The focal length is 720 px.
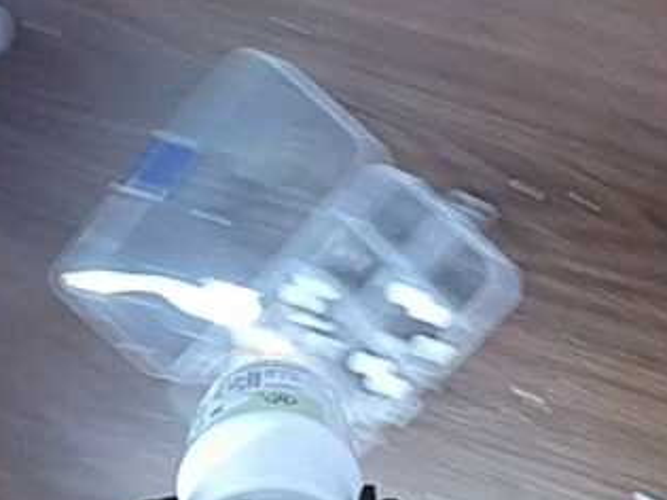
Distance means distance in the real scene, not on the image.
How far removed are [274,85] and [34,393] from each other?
0.196m

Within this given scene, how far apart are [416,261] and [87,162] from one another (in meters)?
0.178

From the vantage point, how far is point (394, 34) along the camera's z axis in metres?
0.293

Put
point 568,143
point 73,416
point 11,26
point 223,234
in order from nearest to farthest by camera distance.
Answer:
point 568,143 < point 223,234 < point 73,416 < point 11,26

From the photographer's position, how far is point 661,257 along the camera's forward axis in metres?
0.241

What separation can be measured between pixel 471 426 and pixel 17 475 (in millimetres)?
227

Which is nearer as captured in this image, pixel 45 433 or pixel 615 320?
pixel 615 320

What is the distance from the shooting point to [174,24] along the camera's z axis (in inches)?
13.29

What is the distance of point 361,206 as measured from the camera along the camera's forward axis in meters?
0.280

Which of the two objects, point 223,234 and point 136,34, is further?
point 136,34

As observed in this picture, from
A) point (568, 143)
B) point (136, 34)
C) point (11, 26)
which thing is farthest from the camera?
point (11, 26)

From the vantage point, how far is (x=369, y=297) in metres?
0.273

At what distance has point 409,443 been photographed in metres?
0.266

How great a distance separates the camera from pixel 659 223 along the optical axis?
0.243m

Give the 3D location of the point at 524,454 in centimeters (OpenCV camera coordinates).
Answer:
(6.9, 7.5, 24.9)

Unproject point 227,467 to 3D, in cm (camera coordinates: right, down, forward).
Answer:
(-1.4, 3.0, 9.5)

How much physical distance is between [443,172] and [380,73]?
0.052 meters

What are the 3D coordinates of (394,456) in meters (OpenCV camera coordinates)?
(0.024, 0.079, 0.267)

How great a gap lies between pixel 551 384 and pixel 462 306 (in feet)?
0.144

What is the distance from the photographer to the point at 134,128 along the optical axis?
33.7cm

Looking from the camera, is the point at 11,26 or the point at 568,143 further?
the point at 11,26

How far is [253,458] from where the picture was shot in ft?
0.318
